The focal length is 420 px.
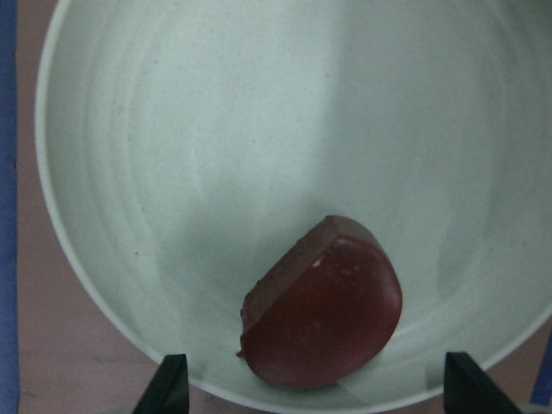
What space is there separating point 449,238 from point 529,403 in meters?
0.095

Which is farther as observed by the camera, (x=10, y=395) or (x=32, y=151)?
(x=10, y=395)

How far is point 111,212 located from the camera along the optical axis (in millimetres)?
157

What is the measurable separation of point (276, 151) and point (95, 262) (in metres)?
0.078

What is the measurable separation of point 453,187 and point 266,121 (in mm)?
79

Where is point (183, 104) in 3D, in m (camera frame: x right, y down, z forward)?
(-0.034, -0.038, 0.156)

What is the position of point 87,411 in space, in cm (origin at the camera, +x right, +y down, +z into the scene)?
(-8.4, 9.2, 18.7)

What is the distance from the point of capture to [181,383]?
13.8 centimetres

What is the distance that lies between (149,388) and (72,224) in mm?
63

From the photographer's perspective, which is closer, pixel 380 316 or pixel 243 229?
pixel 380 316

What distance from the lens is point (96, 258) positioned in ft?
0.499

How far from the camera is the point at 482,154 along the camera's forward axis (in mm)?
163

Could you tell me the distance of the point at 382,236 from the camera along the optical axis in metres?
0.170

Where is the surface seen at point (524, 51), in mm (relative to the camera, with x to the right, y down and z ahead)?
(90, -57, 151)

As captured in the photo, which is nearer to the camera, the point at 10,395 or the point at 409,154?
the point at 409,154

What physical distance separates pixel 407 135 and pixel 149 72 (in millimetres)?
99

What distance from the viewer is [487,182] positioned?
16.5 cm

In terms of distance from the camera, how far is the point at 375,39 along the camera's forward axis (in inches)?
6.02

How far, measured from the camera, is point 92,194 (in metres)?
0.152

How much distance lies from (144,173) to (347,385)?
0.117 meters

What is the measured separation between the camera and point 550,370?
0.620 ft
